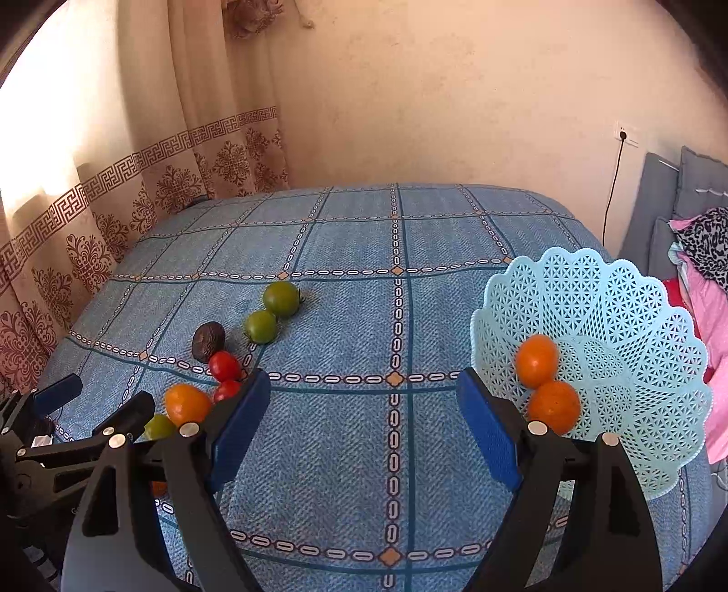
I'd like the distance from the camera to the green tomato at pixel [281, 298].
24.7 cm.

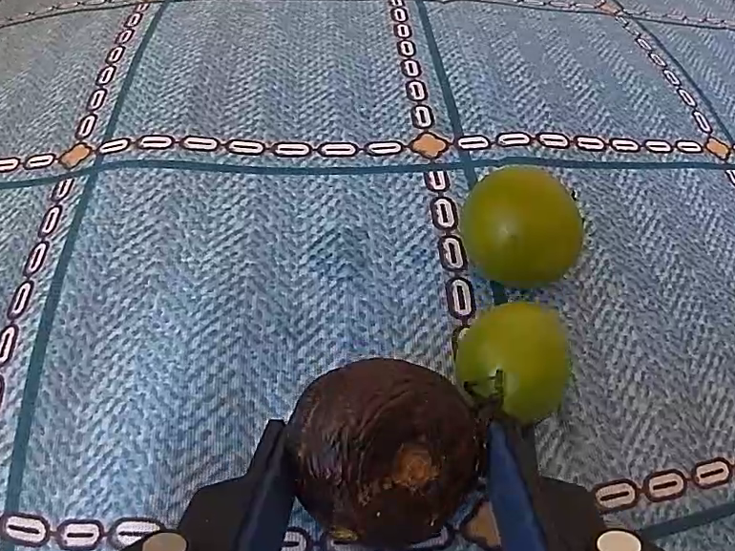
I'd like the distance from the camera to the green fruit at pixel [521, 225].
15.0 cm.

